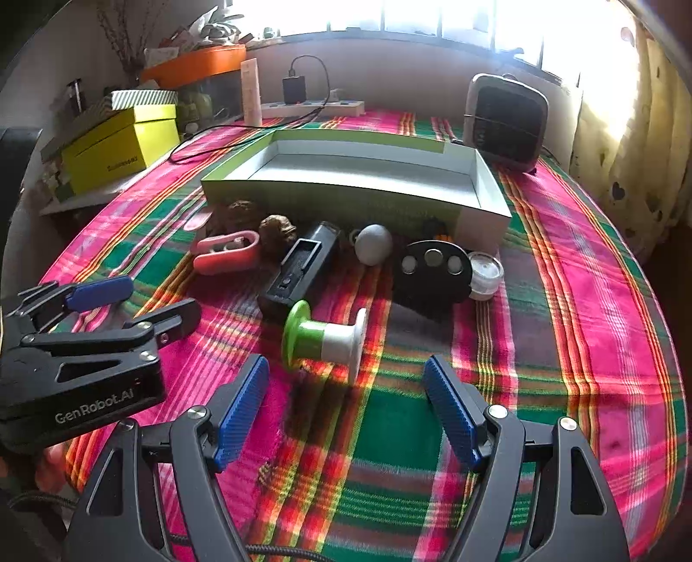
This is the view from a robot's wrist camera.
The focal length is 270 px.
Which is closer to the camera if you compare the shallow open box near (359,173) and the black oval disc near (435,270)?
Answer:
black oval disc
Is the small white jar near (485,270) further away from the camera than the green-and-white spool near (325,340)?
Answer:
Yes.
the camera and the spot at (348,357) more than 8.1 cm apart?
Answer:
Yes.
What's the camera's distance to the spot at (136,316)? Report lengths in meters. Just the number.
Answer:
0.141
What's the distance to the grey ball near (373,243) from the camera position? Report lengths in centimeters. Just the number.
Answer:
15.3
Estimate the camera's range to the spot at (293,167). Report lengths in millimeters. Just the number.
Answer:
268
